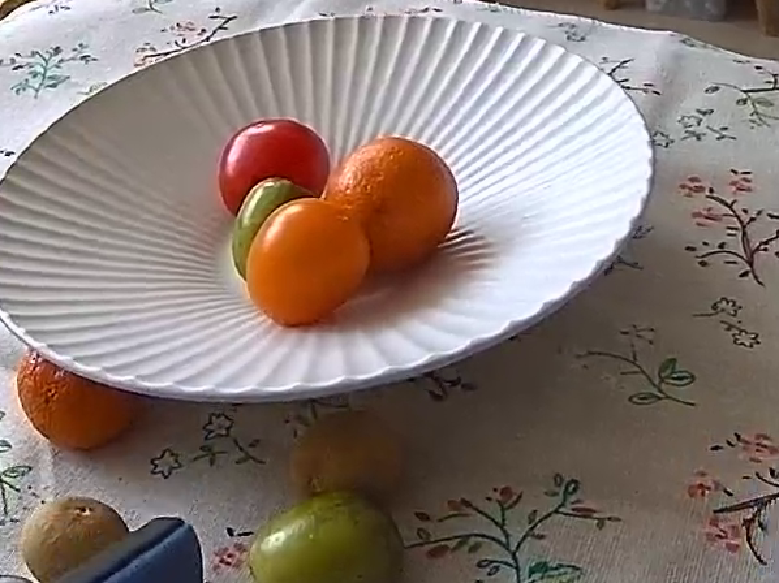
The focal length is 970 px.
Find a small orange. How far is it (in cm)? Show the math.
Pixel: (395, 184)
Edges: (360, 147), (434, 250)
Size in the image = √((434 - 360)² + (250 - 147)²) = 127 px
True size ≈ 3.8 cm
Depth = focal length × true size / size in the image = 970 × 3.8 / 127 = 29.0 cm
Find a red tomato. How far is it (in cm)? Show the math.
Pixel: (279, 147)
Edges: (217, 174), (325, 149)
Size in the image = √((325 - 217)² + (174 - 149)²) = 111 px
True size ≈ 3.7 cm
Depth = focal length × true size / size in the image = 970 × 3.7 / 111 = 32.3 cm
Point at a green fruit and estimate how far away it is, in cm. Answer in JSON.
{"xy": [330, 553], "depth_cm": 20.2}
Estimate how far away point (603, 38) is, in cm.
43.5
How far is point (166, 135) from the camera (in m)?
0.339
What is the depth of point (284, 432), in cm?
25.8
